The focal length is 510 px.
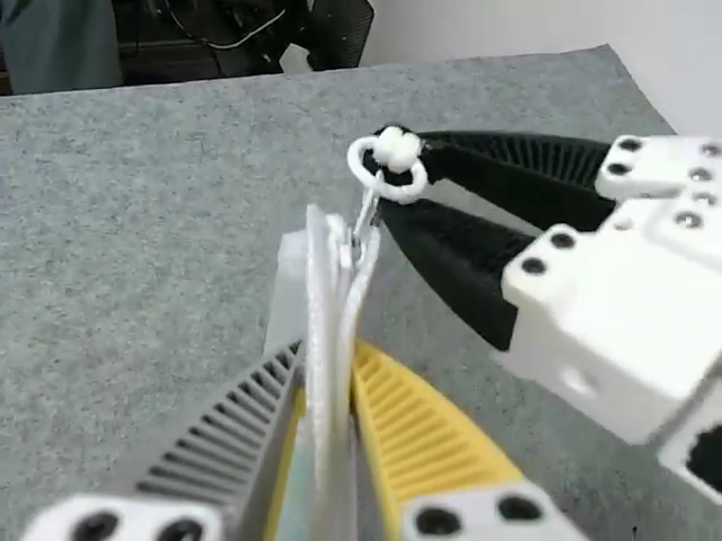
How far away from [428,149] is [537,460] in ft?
1.025

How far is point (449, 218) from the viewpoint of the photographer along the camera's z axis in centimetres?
17.2

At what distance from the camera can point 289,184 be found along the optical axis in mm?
486

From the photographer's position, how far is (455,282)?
0.523 ft

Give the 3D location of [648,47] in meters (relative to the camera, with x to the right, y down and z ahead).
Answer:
(0.387, -0.278, 0.663)

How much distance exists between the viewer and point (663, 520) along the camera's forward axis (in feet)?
1.337

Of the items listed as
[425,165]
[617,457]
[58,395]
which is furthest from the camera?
[617,457]

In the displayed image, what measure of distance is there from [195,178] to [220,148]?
45 millimetres

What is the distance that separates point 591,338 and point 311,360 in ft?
0.229

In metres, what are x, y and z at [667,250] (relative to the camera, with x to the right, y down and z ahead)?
(0.081, -0.003, 0.130)

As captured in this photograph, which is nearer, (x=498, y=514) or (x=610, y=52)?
(x=498, y=514)

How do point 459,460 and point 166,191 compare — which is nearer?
point 459,460

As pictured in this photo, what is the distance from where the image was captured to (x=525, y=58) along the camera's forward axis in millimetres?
702

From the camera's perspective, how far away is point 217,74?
1418 mm

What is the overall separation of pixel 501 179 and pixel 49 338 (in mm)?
329

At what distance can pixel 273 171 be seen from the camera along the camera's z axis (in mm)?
490

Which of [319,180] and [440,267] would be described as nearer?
[440,267]

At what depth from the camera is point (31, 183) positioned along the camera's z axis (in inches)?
16.60

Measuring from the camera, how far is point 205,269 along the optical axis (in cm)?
41.9

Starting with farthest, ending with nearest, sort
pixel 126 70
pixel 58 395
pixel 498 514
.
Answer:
pixel 126 70
pixel 58 395
pixel 498 514

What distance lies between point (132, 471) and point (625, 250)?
0.124 metres

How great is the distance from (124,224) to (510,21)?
725 mm

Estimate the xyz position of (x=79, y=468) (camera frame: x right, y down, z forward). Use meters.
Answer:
(-0.170, 0.130, 0.325)
